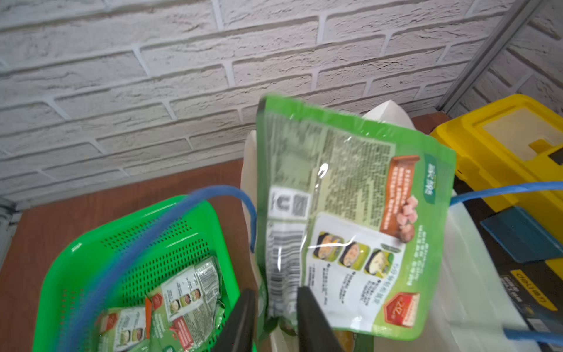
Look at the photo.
the surface at (350, 299) distance from viewpoint - 122 mm
shallower of the surface at (492, 165) and the surface at (102, 102) - the surface at (102, 102)
camera range to the surface at (413, 158) - 119 mm
